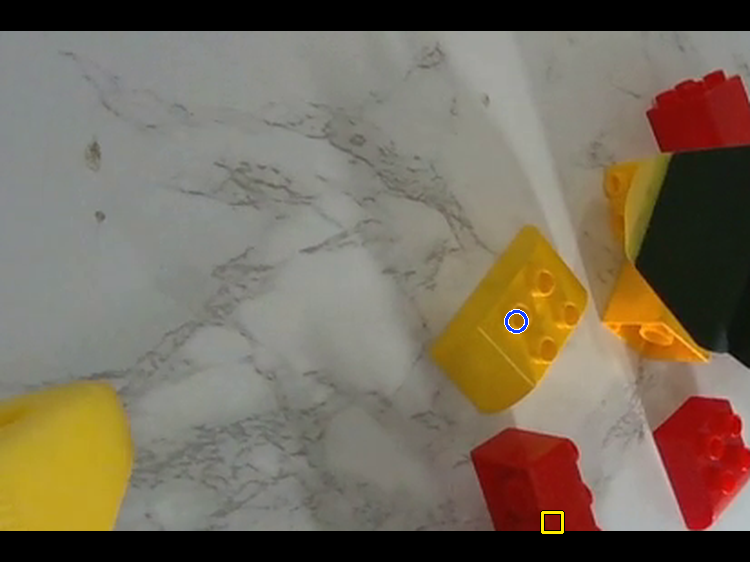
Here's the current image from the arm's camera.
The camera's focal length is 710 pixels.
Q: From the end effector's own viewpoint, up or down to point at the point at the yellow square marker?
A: down
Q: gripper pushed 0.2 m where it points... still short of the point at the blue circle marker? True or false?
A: false
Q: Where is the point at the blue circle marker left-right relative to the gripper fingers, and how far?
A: right: 0.010 m
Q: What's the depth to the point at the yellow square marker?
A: 0.221 m
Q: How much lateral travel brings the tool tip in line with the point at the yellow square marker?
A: right: 0.021 m
